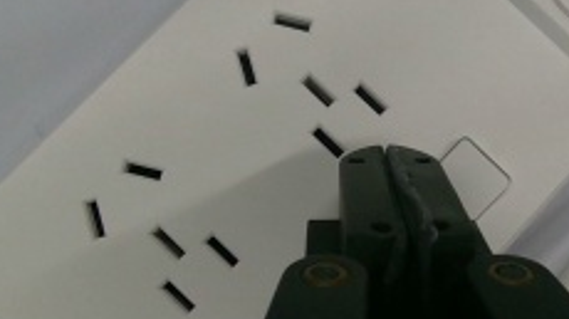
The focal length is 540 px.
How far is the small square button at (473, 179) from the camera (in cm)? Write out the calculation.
Real size ≈ 1.4 cm
Edge pixels: (445, 152), (493, 199)
Size in the image = sqrt((493 - 445)^2 + (199 - 152)^2) = 67 px
Depth = focal length * real size / size in the image = 540 * 1.4 / 67 = 11.3 cm
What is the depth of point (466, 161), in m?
0.111
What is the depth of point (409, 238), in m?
0.081
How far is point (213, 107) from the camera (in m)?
0.111
